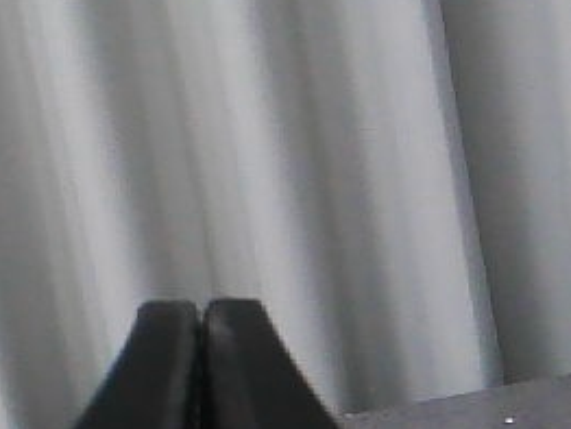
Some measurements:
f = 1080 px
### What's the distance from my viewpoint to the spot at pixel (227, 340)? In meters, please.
0.106

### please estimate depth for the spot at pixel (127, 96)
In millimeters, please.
803

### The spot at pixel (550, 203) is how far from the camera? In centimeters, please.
87.7

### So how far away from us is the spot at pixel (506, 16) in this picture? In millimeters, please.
838

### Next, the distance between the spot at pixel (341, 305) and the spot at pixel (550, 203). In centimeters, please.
18.4

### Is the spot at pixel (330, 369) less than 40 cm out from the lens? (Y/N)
N.

